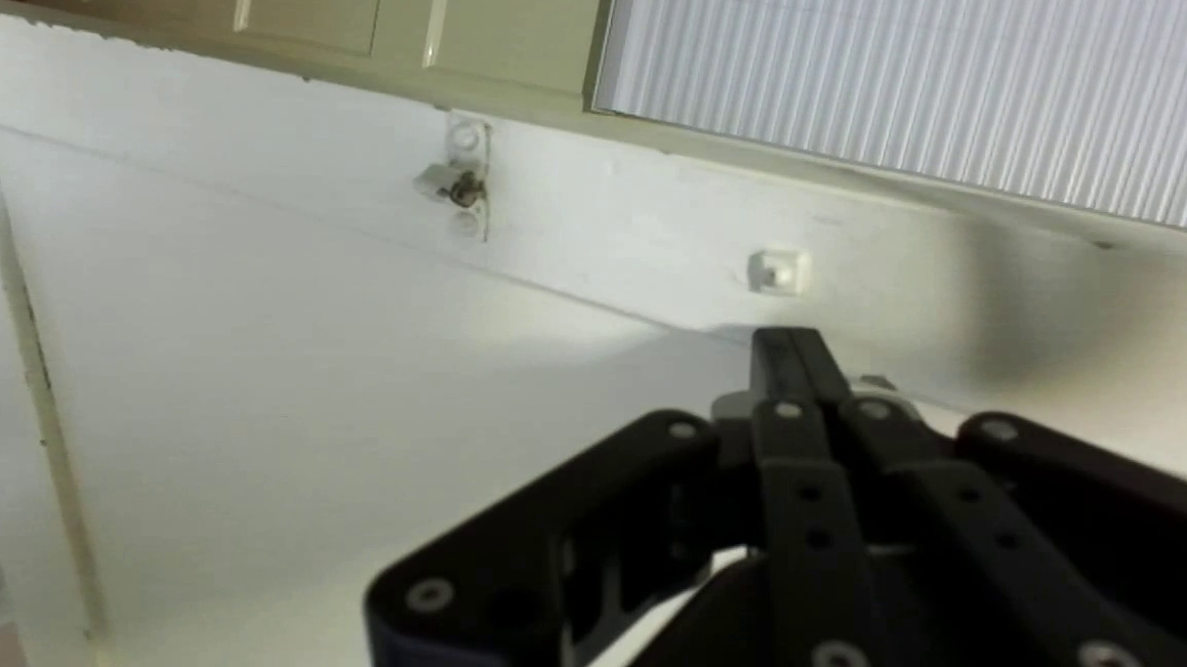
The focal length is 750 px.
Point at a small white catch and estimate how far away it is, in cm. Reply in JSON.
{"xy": [779, 272], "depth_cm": 16.5}
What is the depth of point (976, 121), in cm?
30.7
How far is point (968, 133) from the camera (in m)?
0.309
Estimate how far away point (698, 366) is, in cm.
18.1
